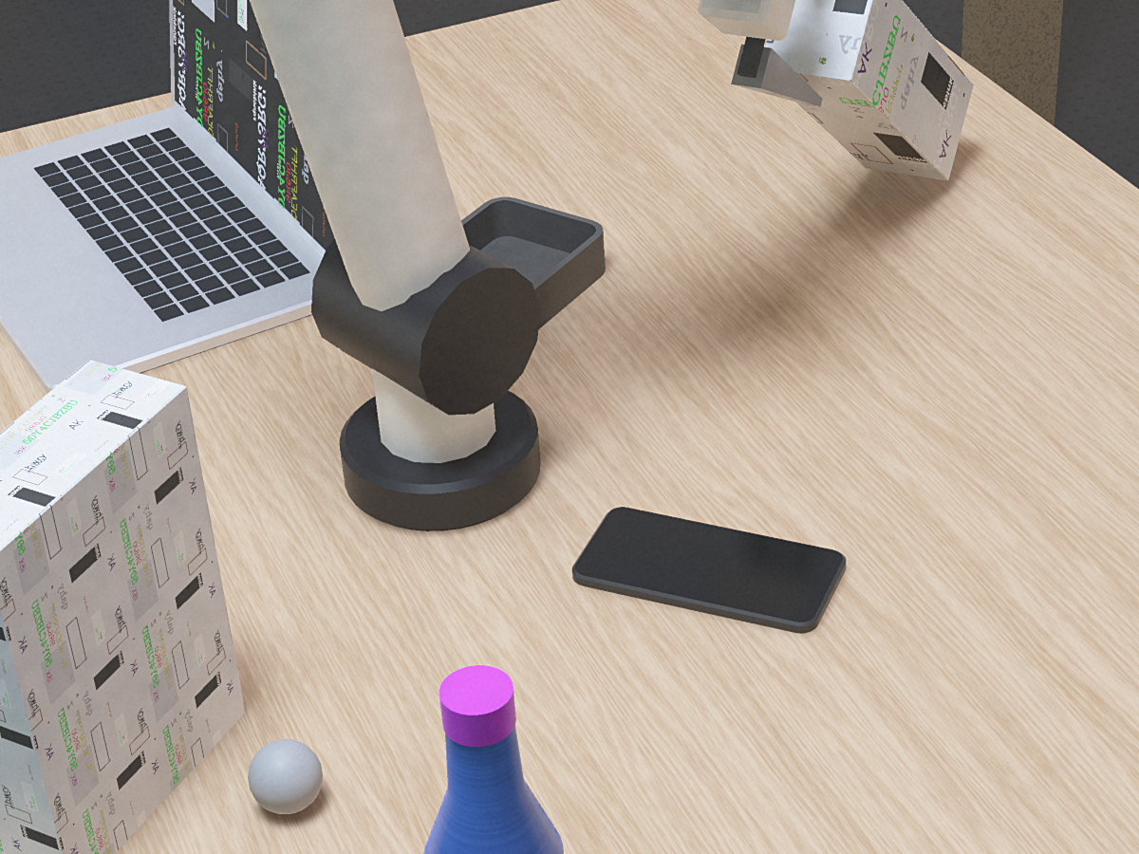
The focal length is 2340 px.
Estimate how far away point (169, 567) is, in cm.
118.0
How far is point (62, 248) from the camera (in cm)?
168.3
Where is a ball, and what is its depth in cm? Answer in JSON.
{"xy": [285, 776], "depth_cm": 119.1}
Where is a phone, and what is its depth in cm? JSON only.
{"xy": [711, 569], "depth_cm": 134.8}
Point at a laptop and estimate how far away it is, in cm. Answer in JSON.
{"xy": [165, 216], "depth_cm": 171.2}
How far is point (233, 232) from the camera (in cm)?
168.6
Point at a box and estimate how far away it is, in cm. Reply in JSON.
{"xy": [879, 83], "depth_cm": 154.5}
